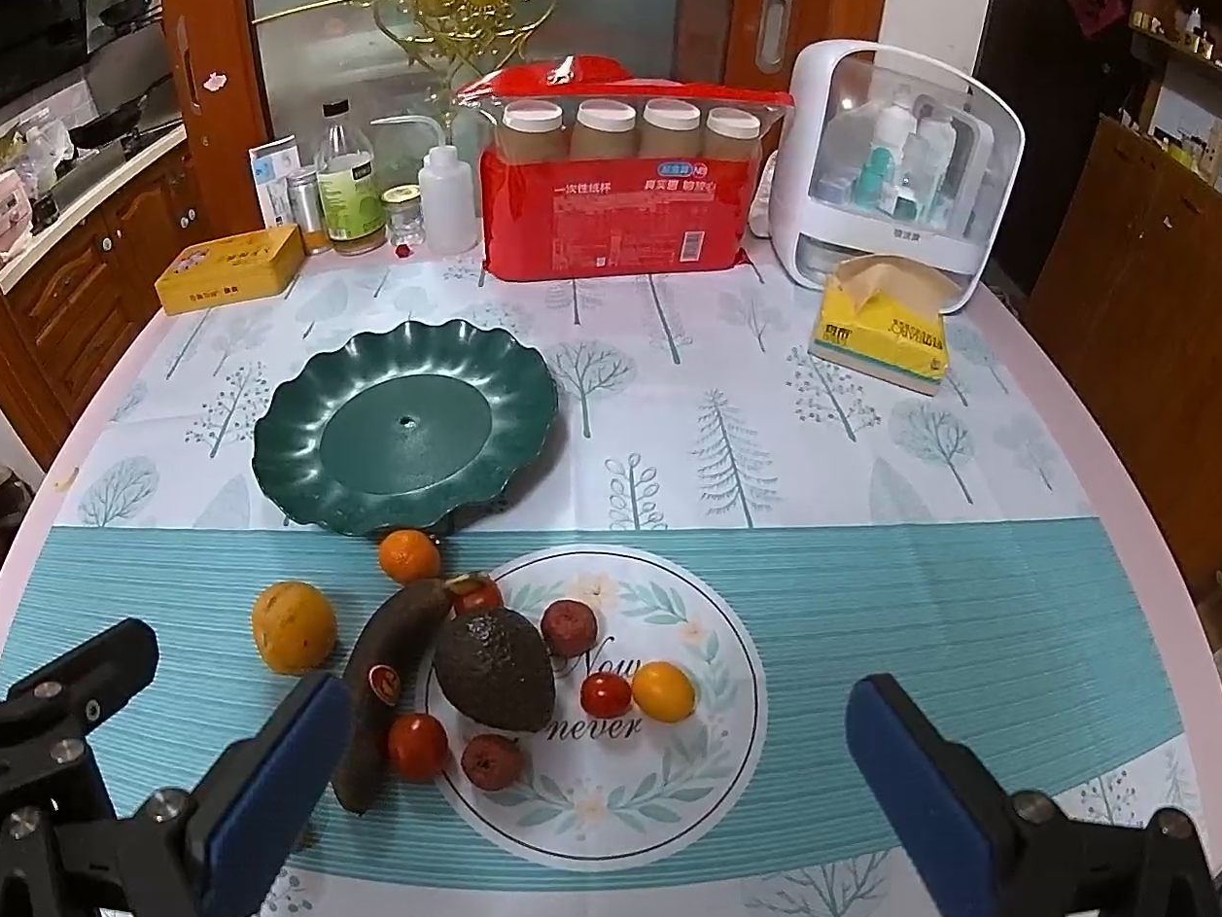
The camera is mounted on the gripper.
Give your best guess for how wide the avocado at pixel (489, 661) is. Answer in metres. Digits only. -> 0.059
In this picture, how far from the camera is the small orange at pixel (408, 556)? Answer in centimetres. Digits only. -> 34.2
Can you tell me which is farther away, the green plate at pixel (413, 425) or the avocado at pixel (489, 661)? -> green plate
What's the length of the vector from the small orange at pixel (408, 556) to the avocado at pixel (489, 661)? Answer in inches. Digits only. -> 3.7
